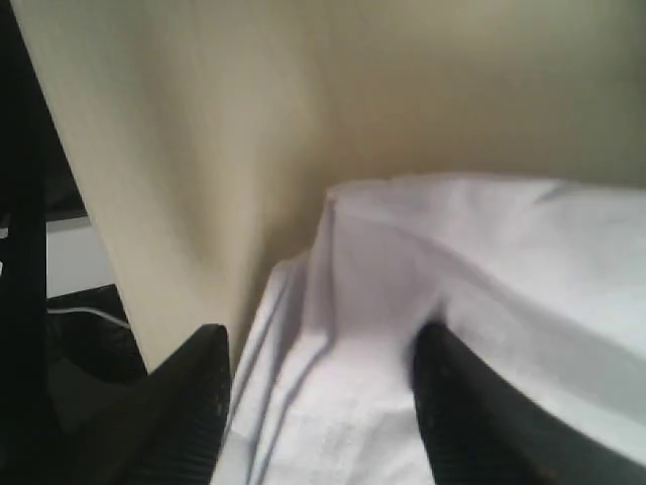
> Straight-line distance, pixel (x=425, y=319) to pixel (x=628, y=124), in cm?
approximately 6.5 centimetres
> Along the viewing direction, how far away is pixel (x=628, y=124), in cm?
approximately 11.6 centimetres
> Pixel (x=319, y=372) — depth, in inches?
approximately 4.9 inches
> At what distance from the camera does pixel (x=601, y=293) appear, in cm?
approximately 11.7 centimetres
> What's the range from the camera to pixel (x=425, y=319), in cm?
approximately 11.7 centimetres
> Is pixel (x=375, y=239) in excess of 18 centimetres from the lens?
no
